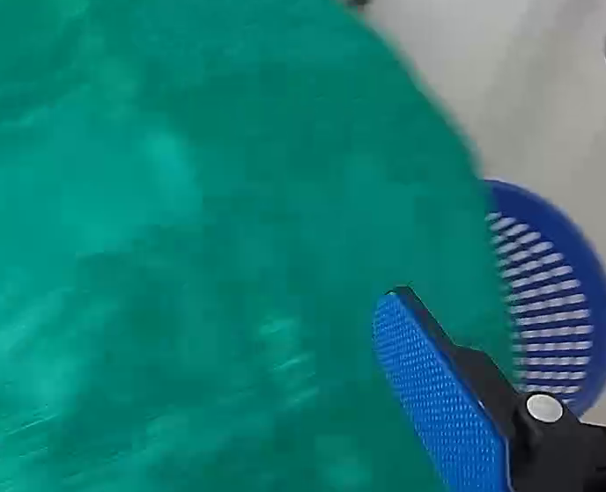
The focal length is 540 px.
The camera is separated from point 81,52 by 20.8cm.
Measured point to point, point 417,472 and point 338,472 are 2.4cm apart.
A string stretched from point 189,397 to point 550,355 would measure 52.7cm.
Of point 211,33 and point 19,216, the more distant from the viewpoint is point 211,33.
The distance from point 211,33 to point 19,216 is 12.6cm.
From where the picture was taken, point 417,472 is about 14.6cm away.
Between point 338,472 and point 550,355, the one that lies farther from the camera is point 550,355.
